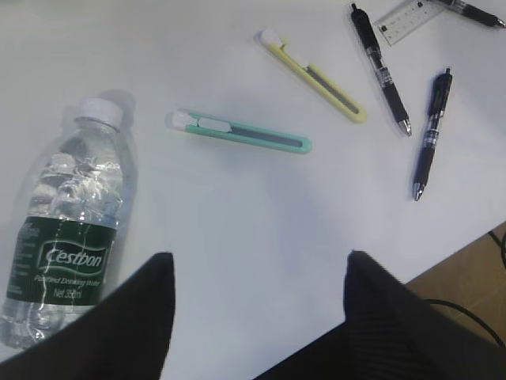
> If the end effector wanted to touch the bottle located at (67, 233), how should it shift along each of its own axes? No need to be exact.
left by 13 centimeters, then down by 5 centimeters, then forward by 13 centimeters
